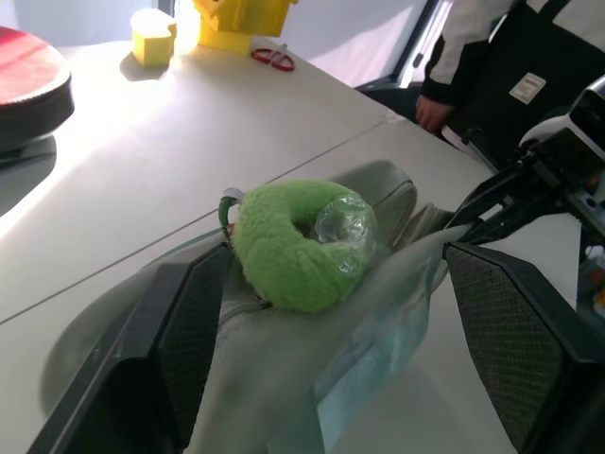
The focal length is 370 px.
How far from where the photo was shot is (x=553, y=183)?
229mm

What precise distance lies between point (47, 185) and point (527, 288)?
15.42 inches

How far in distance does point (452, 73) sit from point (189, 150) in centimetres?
62.0

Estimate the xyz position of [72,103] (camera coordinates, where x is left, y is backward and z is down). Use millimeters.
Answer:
(243, -386, -131)

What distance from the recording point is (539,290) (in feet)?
0.23

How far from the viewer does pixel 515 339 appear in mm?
71

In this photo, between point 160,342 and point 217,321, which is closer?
point 160,342

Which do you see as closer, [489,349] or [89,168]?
[489,349]

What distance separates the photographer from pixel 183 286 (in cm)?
7.4

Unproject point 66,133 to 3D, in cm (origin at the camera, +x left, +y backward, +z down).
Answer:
(25.8, -40.1, -10.3)

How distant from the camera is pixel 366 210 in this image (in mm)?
150

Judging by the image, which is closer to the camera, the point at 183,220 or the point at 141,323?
the point at 141,323

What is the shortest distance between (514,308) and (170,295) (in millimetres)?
66

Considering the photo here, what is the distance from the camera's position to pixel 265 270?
0.403 feet

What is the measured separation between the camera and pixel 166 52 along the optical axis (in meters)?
0.57

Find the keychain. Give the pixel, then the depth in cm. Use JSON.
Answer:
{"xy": [298, 241], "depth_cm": 12.7}

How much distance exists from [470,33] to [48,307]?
0.85 m

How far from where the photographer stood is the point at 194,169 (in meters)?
0.42
